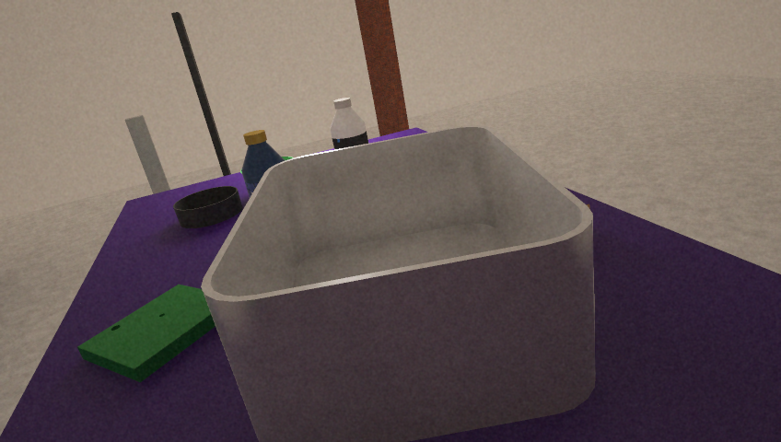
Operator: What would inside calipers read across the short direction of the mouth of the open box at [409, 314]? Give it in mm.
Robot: 257 mm
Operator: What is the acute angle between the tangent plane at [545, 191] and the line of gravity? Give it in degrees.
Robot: 0 deg
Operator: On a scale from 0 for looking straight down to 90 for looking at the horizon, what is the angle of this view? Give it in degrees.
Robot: 67 deg
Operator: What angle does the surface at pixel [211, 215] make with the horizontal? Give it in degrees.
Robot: 89 deg
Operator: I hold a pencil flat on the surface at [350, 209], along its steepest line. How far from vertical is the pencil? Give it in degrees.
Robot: 0 deg
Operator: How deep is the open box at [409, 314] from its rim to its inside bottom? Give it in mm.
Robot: 129 mm
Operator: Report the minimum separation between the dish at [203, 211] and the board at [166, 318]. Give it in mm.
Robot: 241 mm
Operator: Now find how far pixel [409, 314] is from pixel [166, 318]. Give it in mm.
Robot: 351 mm
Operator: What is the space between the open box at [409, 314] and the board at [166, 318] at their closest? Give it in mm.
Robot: 56 mm
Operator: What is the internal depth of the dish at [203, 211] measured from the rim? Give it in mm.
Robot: 30 mm
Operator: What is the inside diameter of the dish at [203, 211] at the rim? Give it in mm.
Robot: 108 mm
